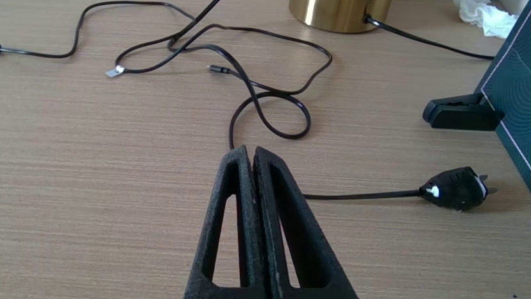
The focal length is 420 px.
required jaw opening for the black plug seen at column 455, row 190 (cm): 3
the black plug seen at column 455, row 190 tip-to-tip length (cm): 5
